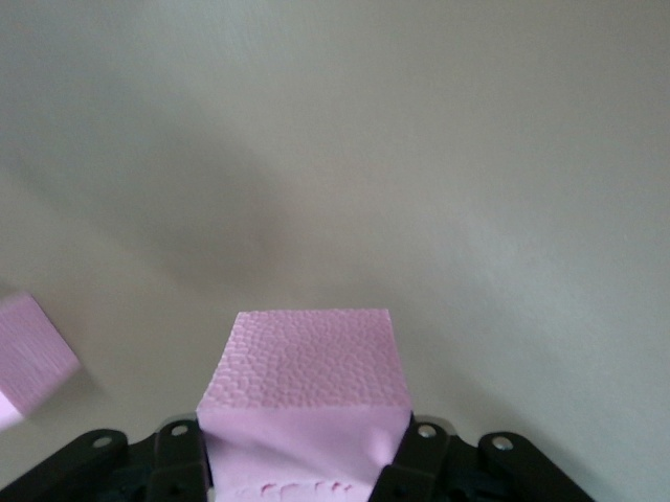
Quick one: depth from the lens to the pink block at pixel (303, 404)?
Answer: The depth is 11.1 centimetres.
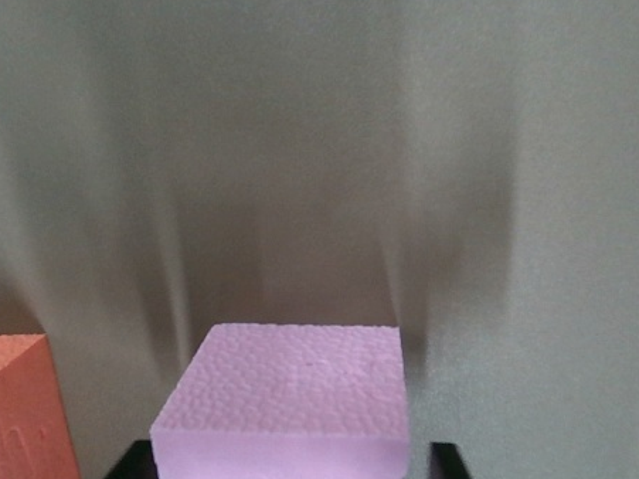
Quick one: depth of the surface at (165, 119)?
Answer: The depth is 16.2 centimetres.
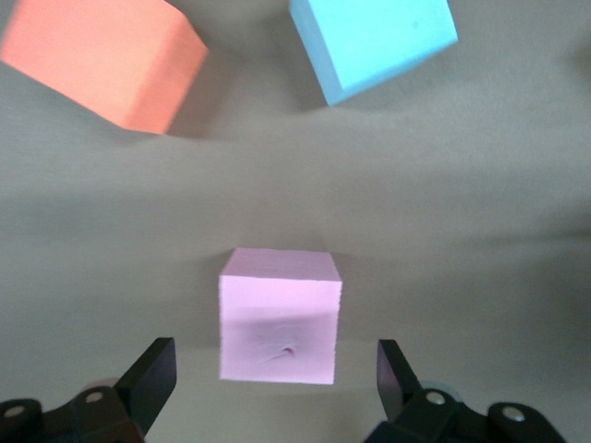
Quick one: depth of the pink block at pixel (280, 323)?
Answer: The depth is 18.6 centimetres.
